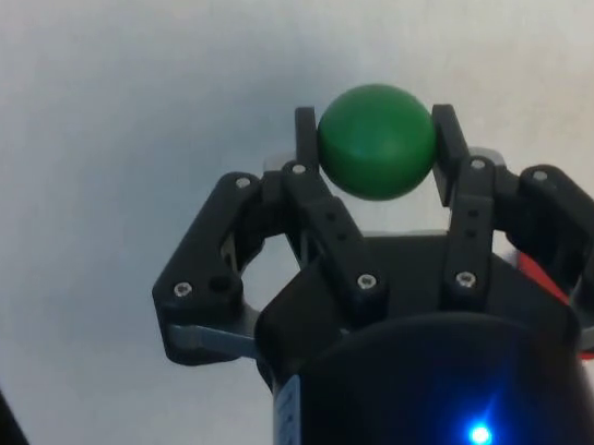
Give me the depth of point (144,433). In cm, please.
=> 50.6 cm
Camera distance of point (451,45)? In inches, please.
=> 12.6 in
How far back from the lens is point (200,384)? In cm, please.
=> 47.1 cm
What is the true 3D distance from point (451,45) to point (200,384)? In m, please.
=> 0.288 m
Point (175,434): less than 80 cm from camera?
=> yes
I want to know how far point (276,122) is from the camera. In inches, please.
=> 13.7 in
